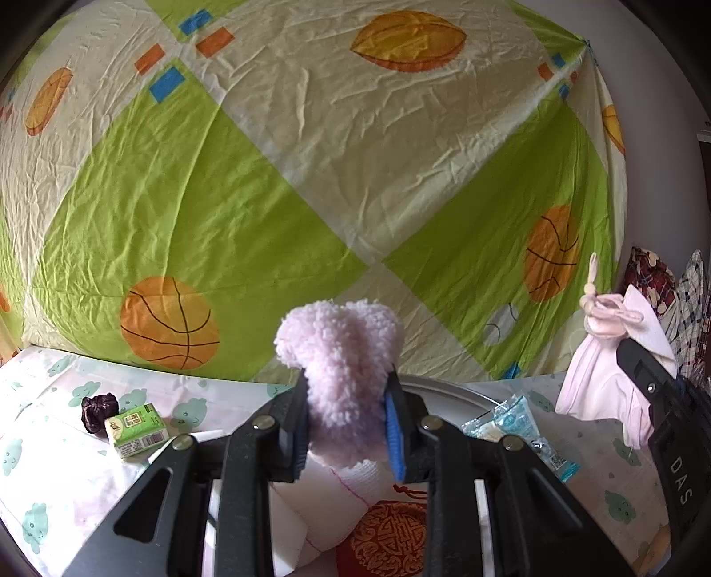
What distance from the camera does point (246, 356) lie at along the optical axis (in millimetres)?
330

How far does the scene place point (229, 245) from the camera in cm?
25.3

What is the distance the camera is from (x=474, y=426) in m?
0.24

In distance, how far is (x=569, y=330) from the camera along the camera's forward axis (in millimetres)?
386

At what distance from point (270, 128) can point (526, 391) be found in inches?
19.97

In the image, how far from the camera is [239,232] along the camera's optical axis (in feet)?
0.82

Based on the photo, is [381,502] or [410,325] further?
[410,325]

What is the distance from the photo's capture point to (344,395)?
3.56 inches

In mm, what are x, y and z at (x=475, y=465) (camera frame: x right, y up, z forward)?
(38, -49, 64)

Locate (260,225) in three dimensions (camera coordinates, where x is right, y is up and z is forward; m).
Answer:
(-0.086, 0.077, 0.252)

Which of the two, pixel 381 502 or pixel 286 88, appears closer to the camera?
pixel 381 502

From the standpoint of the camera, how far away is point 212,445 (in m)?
0.07

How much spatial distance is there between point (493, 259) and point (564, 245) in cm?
15.4

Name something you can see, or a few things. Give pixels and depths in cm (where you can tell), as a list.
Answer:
- round metal tray (444, 386): 27.6 cm
- green tissue packet (138, 428): 19.3 cm
- red gold-patterned pouch (387, 537)
- clear plastic packet (511, 419)
- fluffy pink sock (341, 350): 10.0 cm
- dark scrunchie (97, 410)

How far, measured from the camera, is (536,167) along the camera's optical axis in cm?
28.5

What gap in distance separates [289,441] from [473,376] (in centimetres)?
39.2

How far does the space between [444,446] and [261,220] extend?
0.812 ft

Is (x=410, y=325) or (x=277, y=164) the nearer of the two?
(x=277, y=164)
